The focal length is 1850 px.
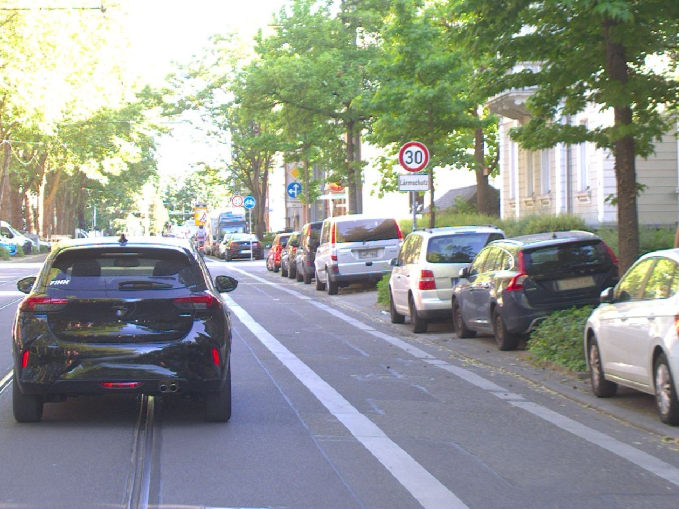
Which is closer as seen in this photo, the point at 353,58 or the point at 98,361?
the point at 98,361

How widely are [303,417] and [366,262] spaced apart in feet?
94.8

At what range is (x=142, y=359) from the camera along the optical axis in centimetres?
1339

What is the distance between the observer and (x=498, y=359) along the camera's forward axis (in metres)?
23.3

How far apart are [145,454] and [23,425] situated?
1906mm

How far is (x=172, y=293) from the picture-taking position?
535 inches

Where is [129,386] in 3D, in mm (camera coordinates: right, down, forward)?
(-1527, 953, 13408)

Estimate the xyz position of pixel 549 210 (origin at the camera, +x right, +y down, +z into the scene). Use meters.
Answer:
(6.03, -1.25, 53.07)

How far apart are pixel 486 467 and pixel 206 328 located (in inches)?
98.7

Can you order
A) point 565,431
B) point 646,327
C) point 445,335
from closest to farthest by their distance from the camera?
point 565,431, point 646,327, point 445,335

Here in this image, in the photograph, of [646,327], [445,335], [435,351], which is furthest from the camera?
[445,335]

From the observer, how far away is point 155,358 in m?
13.3

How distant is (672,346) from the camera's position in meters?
15.4

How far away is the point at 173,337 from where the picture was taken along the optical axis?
532 inches

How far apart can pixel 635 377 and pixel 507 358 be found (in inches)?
265

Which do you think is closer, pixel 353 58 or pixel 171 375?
pixel 171 375

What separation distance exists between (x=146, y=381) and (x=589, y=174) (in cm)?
3664

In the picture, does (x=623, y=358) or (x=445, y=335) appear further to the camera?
(x=445, y=335)

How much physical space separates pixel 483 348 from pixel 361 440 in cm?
1180

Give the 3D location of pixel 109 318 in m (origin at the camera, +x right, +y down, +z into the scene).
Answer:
(-1.69, 0.46, 13.46)

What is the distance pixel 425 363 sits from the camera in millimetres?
22202

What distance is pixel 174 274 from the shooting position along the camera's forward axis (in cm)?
1377

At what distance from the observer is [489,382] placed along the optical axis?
19802 mm
